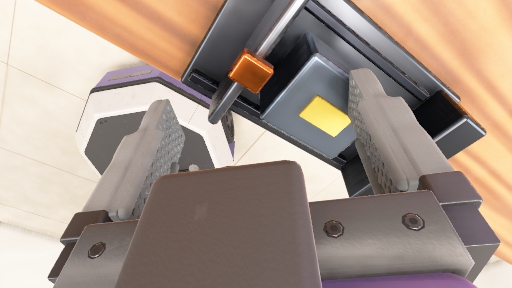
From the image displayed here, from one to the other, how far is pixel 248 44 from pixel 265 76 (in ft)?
0.109

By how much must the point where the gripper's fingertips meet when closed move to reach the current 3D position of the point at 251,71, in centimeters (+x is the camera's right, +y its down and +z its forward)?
(-0.4, -1.4, -2.0)

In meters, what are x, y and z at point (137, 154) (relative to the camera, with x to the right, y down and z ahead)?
(-0.050, 0.004, 0.120)

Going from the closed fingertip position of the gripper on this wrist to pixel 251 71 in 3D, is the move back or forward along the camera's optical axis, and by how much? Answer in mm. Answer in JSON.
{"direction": "back", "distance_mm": 20}

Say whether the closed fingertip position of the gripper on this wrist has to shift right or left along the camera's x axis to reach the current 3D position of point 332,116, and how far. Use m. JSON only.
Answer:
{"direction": "right", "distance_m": 0.041}

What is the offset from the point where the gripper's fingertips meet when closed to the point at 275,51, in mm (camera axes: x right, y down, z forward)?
(10, -36, 17)

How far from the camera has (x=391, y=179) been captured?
0.101 m

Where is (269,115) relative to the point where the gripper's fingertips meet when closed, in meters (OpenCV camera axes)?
(0.006, 0.004, 0.007)

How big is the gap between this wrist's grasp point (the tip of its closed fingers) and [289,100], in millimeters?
17

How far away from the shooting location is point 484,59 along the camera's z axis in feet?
0.632

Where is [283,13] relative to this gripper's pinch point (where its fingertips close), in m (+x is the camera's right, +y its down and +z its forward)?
(0.010, -0.039, -0.028)

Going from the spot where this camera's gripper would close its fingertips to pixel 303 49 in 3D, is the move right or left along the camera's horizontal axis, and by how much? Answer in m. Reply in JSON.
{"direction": "right", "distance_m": 0.024}

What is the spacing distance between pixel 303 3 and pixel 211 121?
0.260 ft

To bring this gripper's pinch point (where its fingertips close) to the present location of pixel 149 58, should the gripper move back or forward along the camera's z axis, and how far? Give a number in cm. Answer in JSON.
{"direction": "forward", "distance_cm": 3.4}

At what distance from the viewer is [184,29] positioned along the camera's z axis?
0.587 ft

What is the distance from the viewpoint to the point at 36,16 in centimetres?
87.5

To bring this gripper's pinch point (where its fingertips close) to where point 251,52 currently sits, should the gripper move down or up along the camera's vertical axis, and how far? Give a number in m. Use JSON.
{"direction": "up", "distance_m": 0.023}

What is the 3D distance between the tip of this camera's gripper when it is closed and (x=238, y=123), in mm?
992

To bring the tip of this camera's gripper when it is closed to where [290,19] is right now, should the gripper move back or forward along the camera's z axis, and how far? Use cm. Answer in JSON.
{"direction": "back", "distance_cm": 2.7}

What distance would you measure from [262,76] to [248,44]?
0.107 ft
